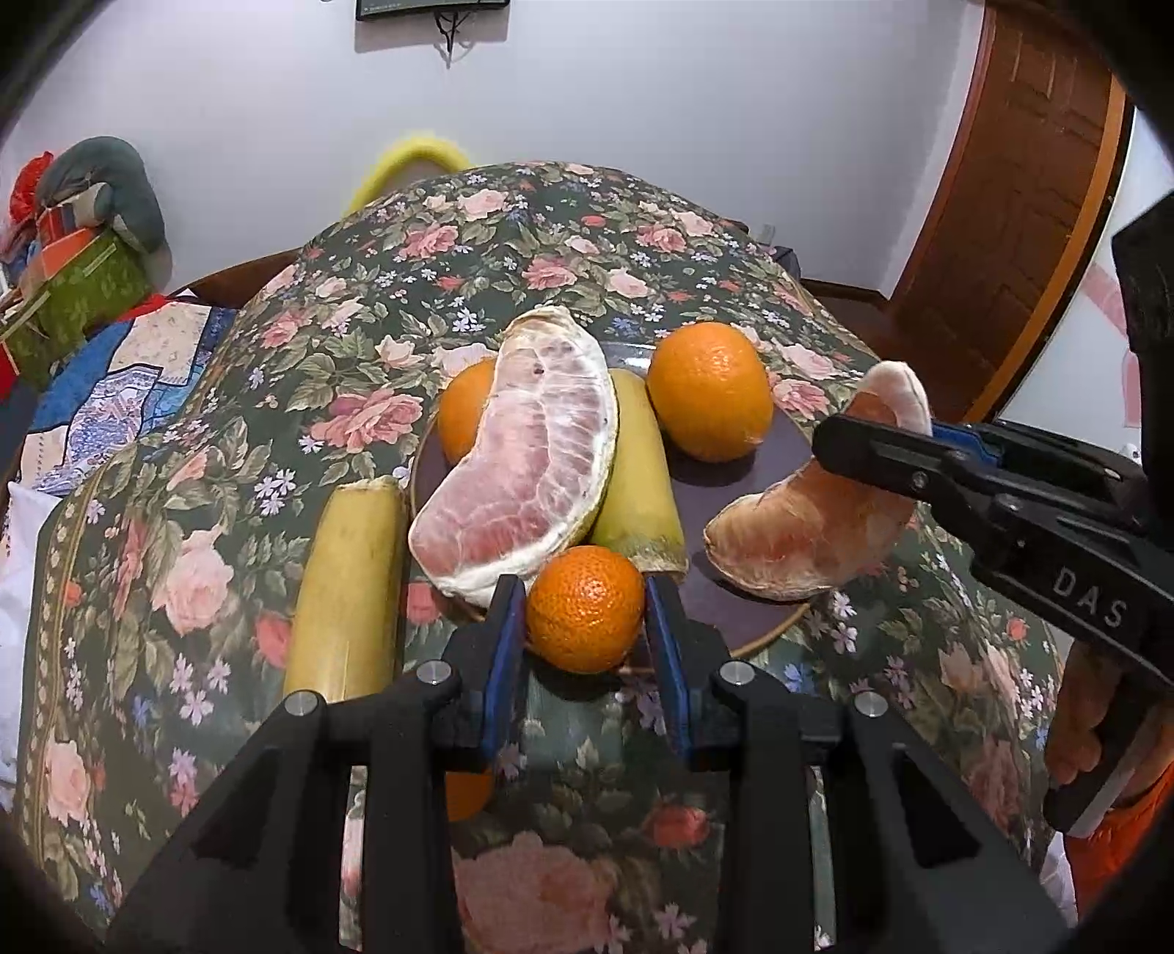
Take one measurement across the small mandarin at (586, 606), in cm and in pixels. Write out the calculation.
Actual span ≈ 3.5 cm
Opposite edges: (562, 670), (608, 549)
Apparent span = sqrt((608 - 562)^2 + (670 - 549)^2) = 129 px
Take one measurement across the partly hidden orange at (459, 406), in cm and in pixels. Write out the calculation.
Actual span ≈ 4.1 cm
Opposite edges: (444, 458), (473, 364)
Apparent span = sqrt((473 - 444)^2 + (458 - 364)^2) = 98 px
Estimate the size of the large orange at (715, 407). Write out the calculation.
Actual span ≈ 6.5 cm
Opposite edges: (686, 325), (735, 460)
Apparent span = sqrt((735 - 686)^2 + (460 - 325)^2) = 144 px
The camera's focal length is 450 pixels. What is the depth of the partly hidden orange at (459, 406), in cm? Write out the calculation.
Depth = focal length * actual span / apparent span = 450 * 4.1 / 98 = 18.8 cm
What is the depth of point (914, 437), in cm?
9.8
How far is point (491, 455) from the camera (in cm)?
14.6
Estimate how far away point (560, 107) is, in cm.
98.1
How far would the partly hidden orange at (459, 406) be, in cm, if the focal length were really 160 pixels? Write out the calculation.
Depth = focal length * actual span / apparent span = 160 * 4.1 / 98 = 6.7 cm
